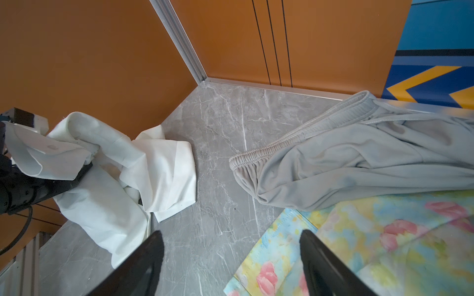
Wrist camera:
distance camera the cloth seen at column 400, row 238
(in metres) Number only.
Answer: 0.162
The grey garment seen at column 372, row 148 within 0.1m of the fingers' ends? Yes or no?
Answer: no
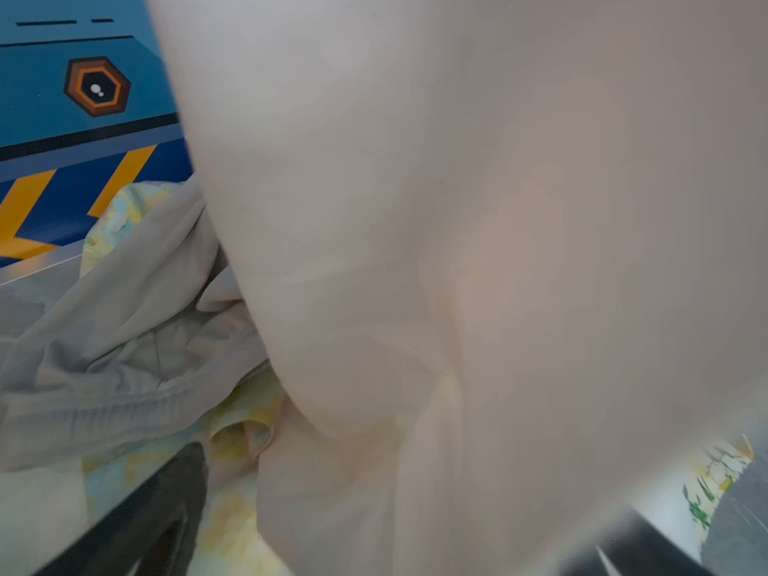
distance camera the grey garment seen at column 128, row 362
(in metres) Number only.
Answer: 0.215
